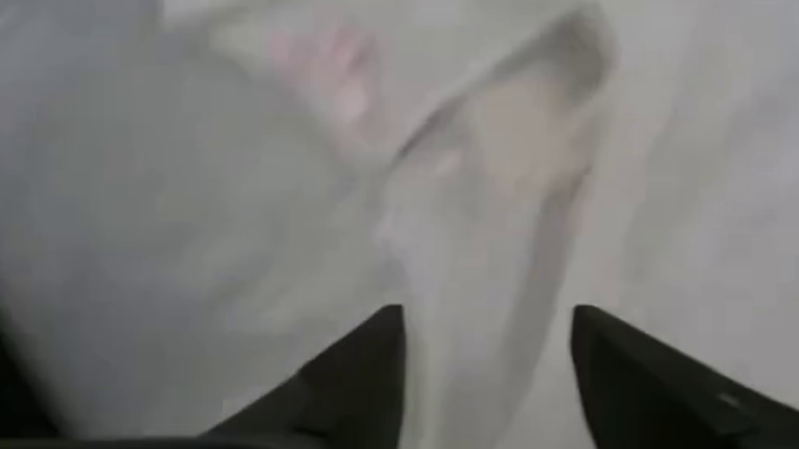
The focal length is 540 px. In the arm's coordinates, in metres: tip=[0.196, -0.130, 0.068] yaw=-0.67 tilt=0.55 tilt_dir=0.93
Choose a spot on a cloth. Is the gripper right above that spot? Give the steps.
Cloth: pixel (482, 152)
Spot straight below the gripper: (474, 338)
Gap right in the image ≈ 0.005 m
Gap up in the image ≈ 0.066 m
Image right, in the arm's axes = (cos(yaw), sin(yaw)) = (cos(-0.67), sin(-0.67)) = (0.784, -0.621)
Image up, in the arm's axes = (-sin(yaw), cos(yaw)) = (0.621, 0.784)
Move = gap right × image right + gap up × image up = 0.005 × (0.784, -0.621) + 0.066 × (0.621, 0.784) = (0.045, 0.049) m
Target = tip + move = (0.196, -0.130) + (0.045, 0.049) = (0.241, -0.081) m
Length of the move = √(0.045² + 0.049²) = 0.067 m
Lined up (within 0.02 m)? 0.067 ≥ 0.02, so no
